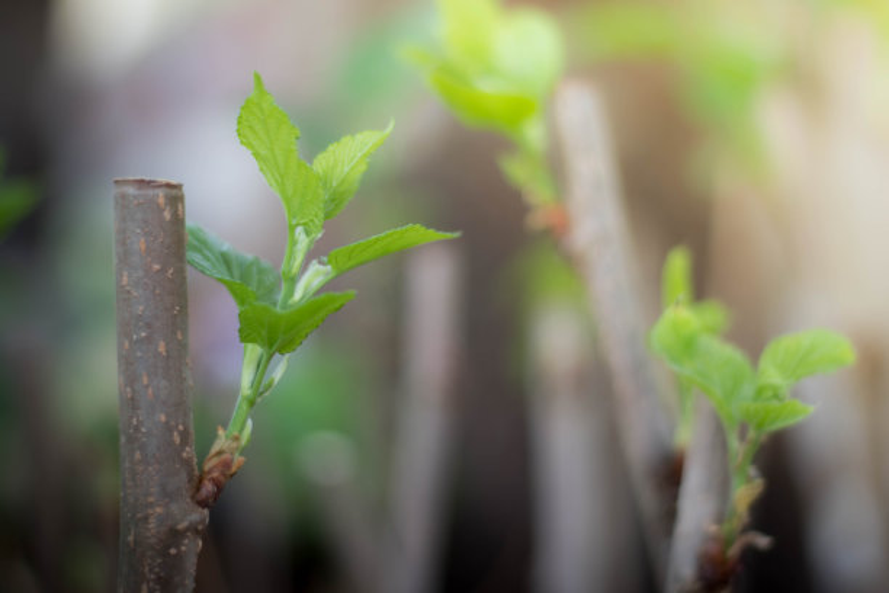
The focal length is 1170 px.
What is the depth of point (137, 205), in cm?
18.4
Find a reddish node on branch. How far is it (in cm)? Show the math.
Location: (218, 468)
Endpoints: (201, 506), (234, 435)
Span in the image = √((234 - 201)² + (506 - 435)²) = 78 px
True span ≈ 1.3 cm
Depth = focal length × true span / span in the image = 1170 × 1.3 / 78 = 19.5 cm
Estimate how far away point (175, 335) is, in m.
0.189
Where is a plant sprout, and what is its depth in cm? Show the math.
Location: (295, 281)
Endpoints: (208, 505), (342, 138)
Span in the image = √((342 - 208)² + (505 - 138)²) = 391 px
True span ≈ 6.3 cm
Depth = focal length × true span / span in the image = 1170 × 6.3 / 391 = 18.9 cm
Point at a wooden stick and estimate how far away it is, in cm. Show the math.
Location: (616, 300)
Endpoints: (573, 86), (660, 574)
Span in the image = √((660 - 573)² + (574 - 86)²) = 496 px
True span ≈ 10.7 cm
Depth = focal length × true span / span in the image = 1170 × 10.7 / 496 = 25.2 cm
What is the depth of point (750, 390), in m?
0.203
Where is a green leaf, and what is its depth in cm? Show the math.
Location: (281, 159)
Endpoints: (254, 74), (317, 233)
Span in the image = √((317 - 254)² + (233 - 74)²) = 171 px
True span ≈ 2.6 cm
Depth = focal length × true span / span in the image = 1170 × 2.6 / 171 = 17.8 cm
